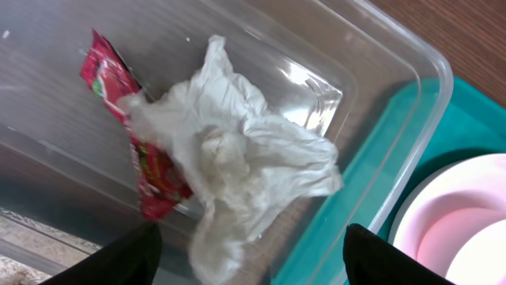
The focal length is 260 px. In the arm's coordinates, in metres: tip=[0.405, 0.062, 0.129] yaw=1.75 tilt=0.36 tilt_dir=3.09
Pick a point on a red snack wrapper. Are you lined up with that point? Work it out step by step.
Red snack wrapper: at (164, 189)
Spot straight below the gripper: (239, 165)
Error right in the picture ≈ -0.051 m
Error up in the picture ≈ -0.004 m
Picture right, in the arm's axes = (cos(yaw), sin(yaw)) = (cos(1.75), sin(1.75)) = (-0.178, 0.984)
Picture up, in the arm's axes = (-sin(yaw), cos(yaw)) = (-0.984, -0.178)
Move = error right × picture right + error up × picture up = -0.051 × (-0.178, 0.984) + (-0.004) × (-0.984, -0.178) = (0.013, -0.049) m
Target = tip + move = (0.405, 0.062) + (0.013, -0.049) = (0.418, 0.013) m
Length of the move = √(0.013² + (-0.049)²) = 0.051 m
Lined up (within 0.02 m)? 0.051 ≥ 0.02, so no
